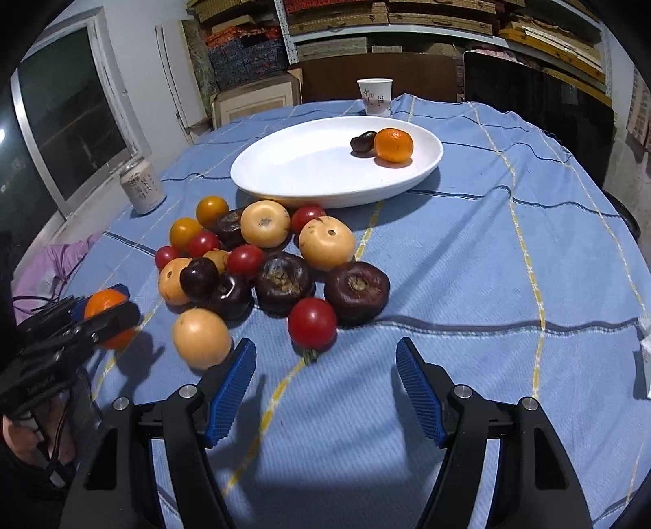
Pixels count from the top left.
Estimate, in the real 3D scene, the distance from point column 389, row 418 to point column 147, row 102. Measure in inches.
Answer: 65.6 inches
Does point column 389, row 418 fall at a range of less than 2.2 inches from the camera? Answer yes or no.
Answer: No
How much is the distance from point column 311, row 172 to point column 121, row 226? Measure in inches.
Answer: 14.2 inches
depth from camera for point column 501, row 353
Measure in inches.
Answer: 4.8 inches
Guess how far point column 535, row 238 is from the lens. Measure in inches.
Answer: 6.8 inches
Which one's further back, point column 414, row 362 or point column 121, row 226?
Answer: Point column 121, row 226
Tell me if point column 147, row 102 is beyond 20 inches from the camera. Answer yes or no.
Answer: Yes
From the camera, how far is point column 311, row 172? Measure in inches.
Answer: 11.3 inches
